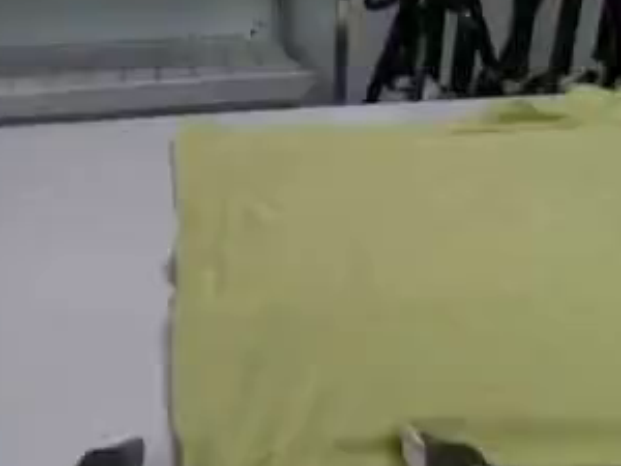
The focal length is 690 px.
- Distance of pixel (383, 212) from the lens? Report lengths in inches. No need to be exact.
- Somewhere near 16 in.
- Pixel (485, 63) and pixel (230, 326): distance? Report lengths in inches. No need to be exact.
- 45 in
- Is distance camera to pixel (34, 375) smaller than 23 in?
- Yes.
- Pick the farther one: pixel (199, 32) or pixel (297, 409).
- Pixel (199, 32) is deeper.
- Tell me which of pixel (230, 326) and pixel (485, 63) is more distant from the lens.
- Pixel (485, 63) is more distant.
